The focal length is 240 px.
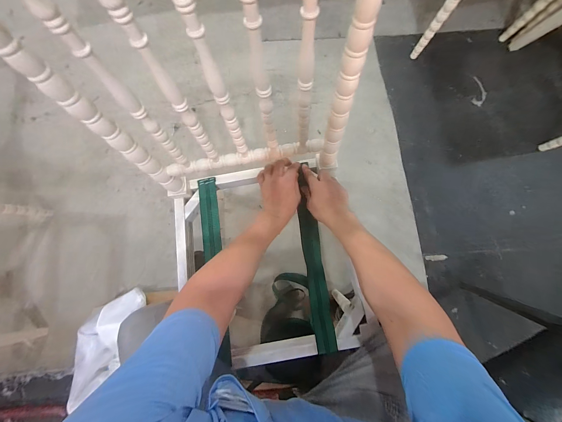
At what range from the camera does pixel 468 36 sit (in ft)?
3.48

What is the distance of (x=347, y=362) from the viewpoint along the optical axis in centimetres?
52.7

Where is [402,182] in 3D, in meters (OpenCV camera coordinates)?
(0.512, -0.120, 1.008)

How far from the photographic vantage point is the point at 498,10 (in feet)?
3.68

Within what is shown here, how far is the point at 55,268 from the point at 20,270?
0.17 m

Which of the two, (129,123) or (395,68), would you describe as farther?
(395,68)

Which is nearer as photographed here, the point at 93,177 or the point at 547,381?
the point at 547,381

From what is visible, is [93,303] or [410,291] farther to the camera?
[93,303]

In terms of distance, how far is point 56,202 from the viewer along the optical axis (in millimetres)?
1059

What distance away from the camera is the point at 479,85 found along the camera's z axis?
106.1cm

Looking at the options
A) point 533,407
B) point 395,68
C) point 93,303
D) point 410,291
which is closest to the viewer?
point 410,291

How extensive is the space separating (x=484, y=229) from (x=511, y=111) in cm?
71.4

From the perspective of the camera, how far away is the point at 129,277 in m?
1.01

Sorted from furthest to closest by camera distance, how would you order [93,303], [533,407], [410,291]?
[93,303] → [533,407] → [410,291]

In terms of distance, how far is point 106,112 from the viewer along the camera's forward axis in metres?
0.35

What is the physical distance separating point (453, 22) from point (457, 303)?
1271 mm

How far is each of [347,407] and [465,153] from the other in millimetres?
1106

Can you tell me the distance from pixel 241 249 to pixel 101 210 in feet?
3.08

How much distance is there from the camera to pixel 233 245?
457mm

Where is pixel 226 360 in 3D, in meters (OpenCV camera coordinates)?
(-0.124, 0.340, 0.545)

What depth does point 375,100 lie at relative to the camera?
3.426 feet

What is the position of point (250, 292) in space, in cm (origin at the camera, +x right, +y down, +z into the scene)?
(-12.6, 33.2, 97.8)

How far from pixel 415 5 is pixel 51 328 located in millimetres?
2155
